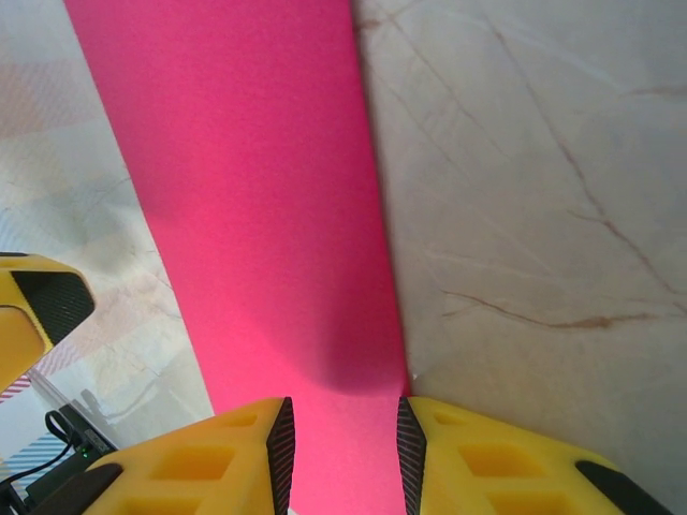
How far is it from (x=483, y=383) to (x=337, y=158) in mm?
49

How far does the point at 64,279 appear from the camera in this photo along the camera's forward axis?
142 millimetres

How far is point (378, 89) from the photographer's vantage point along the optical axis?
0.066m

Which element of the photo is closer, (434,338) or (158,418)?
(434,338)

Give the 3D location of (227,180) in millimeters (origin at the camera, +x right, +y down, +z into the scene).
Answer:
(-26, -18, 99)

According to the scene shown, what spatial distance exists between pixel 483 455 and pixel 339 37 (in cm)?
7.1

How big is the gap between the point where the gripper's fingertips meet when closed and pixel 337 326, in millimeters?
20

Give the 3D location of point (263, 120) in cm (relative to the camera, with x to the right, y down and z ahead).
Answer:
(-1.5, -2.7, 8.3)

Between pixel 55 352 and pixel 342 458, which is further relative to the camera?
pixel 55 352

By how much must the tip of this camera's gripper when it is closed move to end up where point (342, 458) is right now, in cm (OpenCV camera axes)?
(0.0, 2.2, 2.7)

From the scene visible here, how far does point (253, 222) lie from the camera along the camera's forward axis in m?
0.099

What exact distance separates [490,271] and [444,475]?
31 millimetres

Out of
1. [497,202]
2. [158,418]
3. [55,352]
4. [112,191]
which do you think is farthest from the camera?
[55,352]

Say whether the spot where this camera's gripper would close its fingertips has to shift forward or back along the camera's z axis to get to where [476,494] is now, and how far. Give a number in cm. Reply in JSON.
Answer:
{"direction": "back", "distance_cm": 3.8}

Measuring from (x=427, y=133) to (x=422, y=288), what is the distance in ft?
0.092

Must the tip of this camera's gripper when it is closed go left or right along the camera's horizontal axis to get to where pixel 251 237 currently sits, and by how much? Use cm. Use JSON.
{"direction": "left", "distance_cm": 2.2}

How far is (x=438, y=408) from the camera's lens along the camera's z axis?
81 millimetres

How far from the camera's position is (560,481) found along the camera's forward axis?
0.187ft

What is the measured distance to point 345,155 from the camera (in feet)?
0.244

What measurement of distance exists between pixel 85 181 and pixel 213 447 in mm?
130

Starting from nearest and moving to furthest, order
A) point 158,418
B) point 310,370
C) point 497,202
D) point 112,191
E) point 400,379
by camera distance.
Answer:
1. point 497,202
2. point 400,379
3. point 310,370
4. point 112,191
5. point 158,418

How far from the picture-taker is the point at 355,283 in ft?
0.284

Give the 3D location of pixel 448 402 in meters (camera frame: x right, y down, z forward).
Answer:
(0.022, 0.029, 0.086)

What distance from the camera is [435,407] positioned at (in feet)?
0.267

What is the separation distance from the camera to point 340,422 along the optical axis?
0.370 ft
